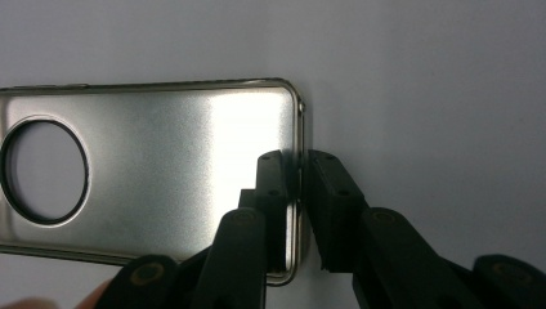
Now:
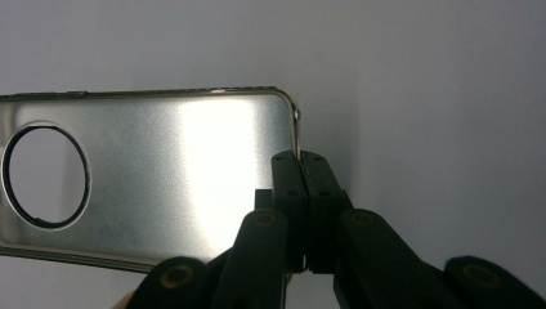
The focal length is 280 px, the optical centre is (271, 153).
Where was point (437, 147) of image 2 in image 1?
[498, 53]
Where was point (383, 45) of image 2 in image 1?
out of view
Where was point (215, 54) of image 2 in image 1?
out of view
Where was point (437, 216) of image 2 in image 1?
[492, 151]
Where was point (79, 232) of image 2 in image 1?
moved
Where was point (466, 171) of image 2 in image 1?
[540, 86]
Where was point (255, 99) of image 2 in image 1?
moved
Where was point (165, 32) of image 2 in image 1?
out of view
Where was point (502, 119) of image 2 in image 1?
out of view
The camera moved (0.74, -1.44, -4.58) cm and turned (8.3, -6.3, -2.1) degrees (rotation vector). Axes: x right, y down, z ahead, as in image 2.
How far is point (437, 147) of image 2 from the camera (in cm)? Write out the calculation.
Match in image 1: (498, 53)
Lens distortion: small
Without the rotation = (498, 53) rotated by (-8.3, 6.3, 2.1) degrees = (546, 98)
Shift in x = 546 − 437 = 109 px
Pixels from centre = 546 − 271 = 275 px
Depth = (focal length × move right − pixels from centre × move ahead) / shift = (280 × 0.74 − 275 × (-4.58)) / 109 = (207.2 − (-1259.5)) / 109 = 1466.7 / 109 = 13.5 cm
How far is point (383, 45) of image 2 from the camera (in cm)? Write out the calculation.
Match in image 1: out of view, so can't triangulate
Depth ≈ 14.8 cm
